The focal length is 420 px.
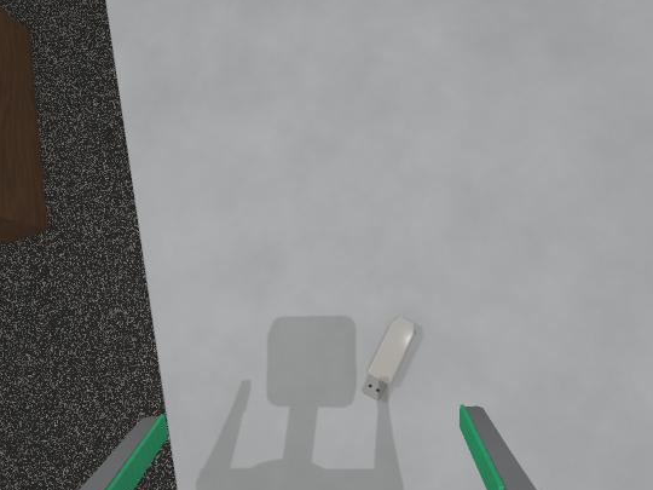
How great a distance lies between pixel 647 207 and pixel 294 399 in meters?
0.254

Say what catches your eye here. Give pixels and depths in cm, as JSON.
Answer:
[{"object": "plug", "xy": [388, 357], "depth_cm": 26.3}]

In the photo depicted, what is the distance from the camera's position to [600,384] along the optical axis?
0.240m

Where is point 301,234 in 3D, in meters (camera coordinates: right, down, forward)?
(-0.017, -0.008, 0.300)

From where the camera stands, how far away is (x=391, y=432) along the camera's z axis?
0.261m

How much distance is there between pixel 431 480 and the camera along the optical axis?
0.821 feet

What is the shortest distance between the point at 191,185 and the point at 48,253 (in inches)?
47.23

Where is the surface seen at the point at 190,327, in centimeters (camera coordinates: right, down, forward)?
(-9.7, 5.9, 30.5)

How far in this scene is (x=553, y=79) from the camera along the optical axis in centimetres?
28.3

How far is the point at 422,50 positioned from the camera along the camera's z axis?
0.309m

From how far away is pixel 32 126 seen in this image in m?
1.364

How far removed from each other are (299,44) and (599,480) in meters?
0.354

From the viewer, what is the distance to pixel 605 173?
26.3 centimetres

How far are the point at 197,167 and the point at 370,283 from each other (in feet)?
0.532

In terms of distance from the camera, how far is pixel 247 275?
0.995ft

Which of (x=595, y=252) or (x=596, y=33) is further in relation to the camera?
(x=596, y=33)
